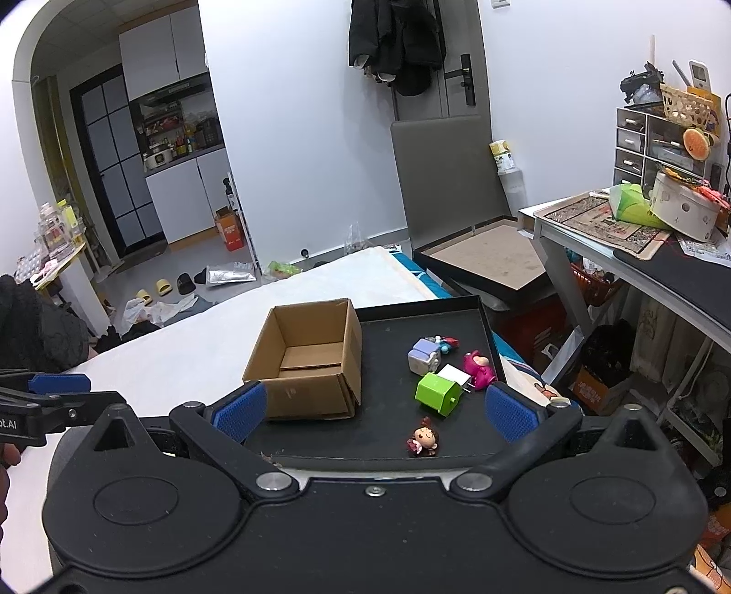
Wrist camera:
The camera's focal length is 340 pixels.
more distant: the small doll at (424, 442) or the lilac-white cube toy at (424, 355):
lilac-white cube toy
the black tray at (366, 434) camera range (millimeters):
477
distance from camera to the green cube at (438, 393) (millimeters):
464
